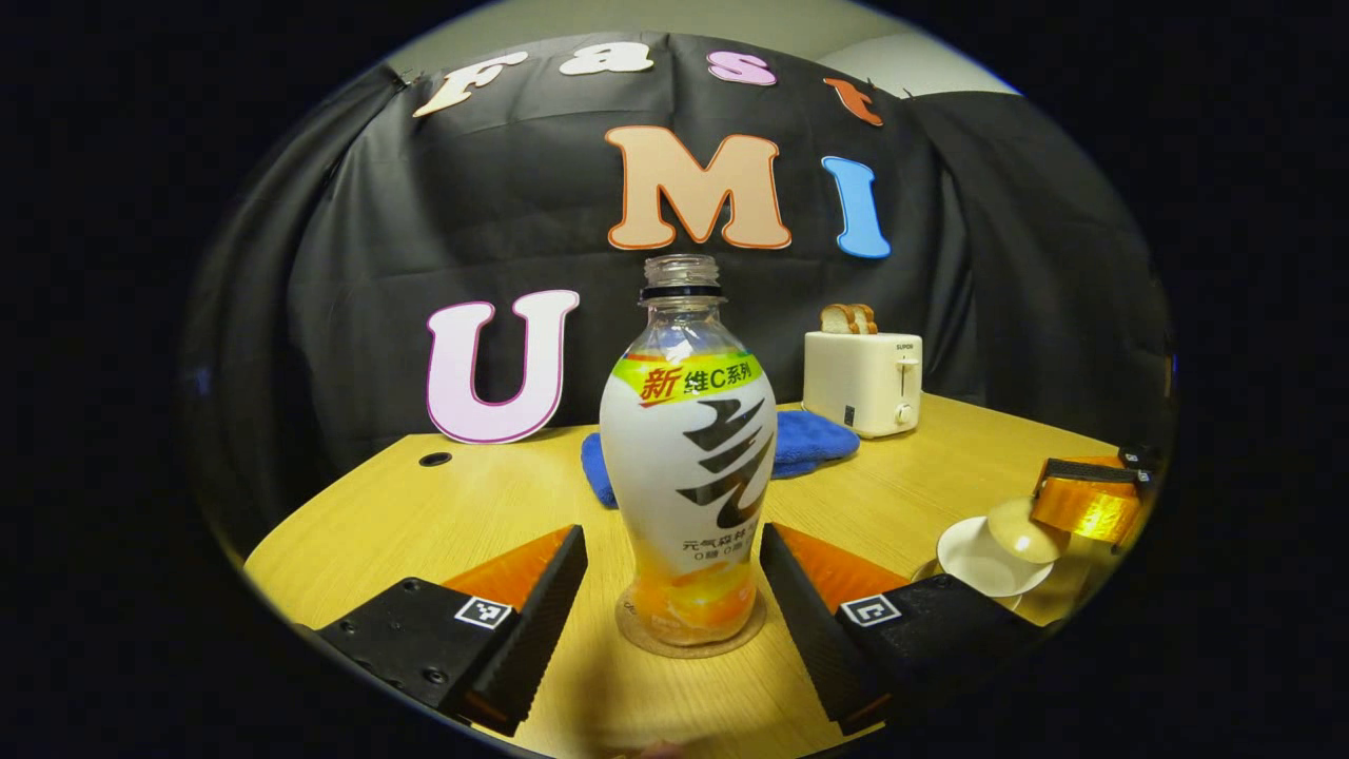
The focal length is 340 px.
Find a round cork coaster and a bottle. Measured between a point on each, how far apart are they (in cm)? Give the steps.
Round cork coaster: at (625, 615), depth ≈ 14.2 cm
Bottle: at (686, 402), depth ≈ 9.0 cm
Gap across the image ≈ 14.1 cm
Depth gap = 14.2 - 9.0 = 5.2 cm
Straight-line distance = sqrt(gap across the image^2 + depth gap^2) = sqrt(14.1^2 + 5.2^2) = 15.0 cm
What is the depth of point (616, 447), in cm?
10.0
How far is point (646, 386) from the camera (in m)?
0.09
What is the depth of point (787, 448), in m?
0.34
